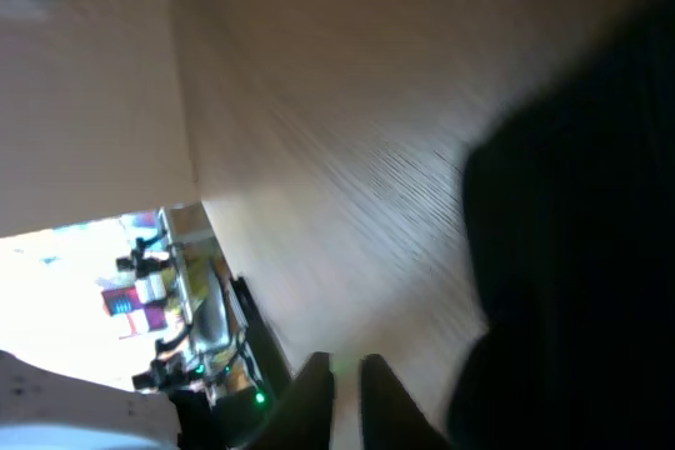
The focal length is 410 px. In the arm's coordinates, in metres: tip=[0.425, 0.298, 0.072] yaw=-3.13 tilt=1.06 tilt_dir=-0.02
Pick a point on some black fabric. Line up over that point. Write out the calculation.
Black fabric: at (605, 179)
Where the gripper would land: (554, 288)
Gap right in the picture ≈ 0.007 m
Gap up in the picture ≈ 0.039 m
Picture right, in the arm's axes = (cos(yaw), sin(yaw)) = (cos(-3.13), sin(-3.13)) = (-1.000, -0.012)
Picture up, in the arm's axes = (-sin(yaw), cos(yaw)) = (0.012, -1.000)
Move = gap right × picture right + gap up × picture up = 0.007 × (-1.000, -0.012) + 0.039 × (0.012, -1.000) = (-0.007, -0.039) m
New position = tip + move = (0.425, 0.298) + (-0.007, -0.039) = (0.418, 0.259) m
Length of the move = √((-0.007)² + (-0.039)²) = 0.040 m
Lined up already (within 0.02 m)? 0.040 ≥ 0.02, so no
